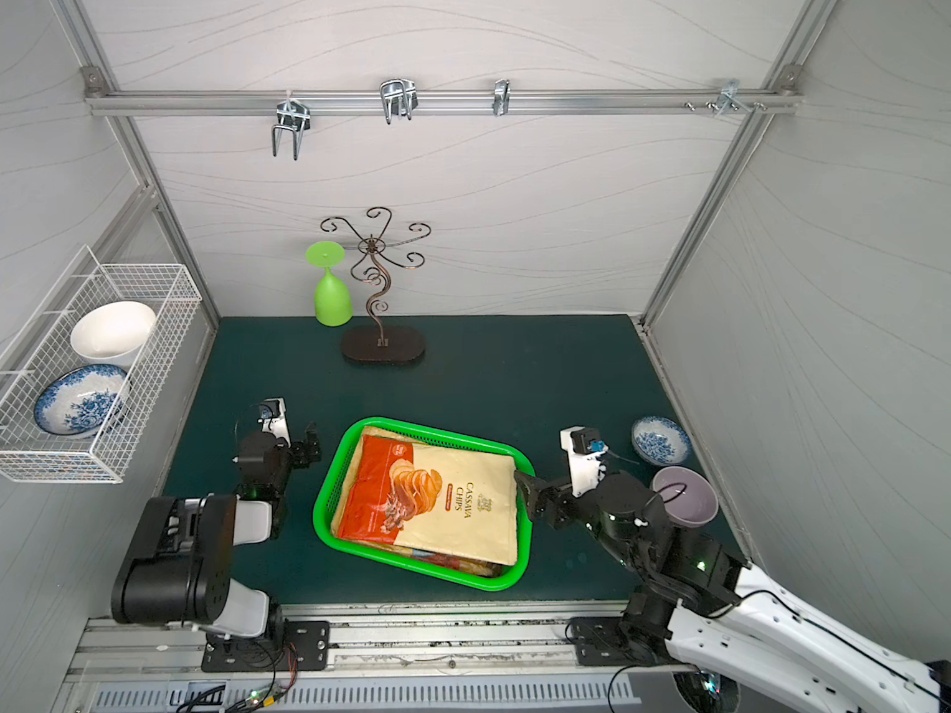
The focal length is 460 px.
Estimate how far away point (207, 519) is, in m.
0.483
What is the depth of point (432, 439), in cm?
91.4
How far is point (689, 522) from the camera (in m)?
0.843
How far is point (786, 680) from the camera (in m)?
0.544
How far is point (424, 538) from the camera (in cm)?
74.9
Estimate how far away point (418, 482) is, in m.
0.810
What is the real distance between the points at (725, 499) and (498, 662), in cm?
61.6
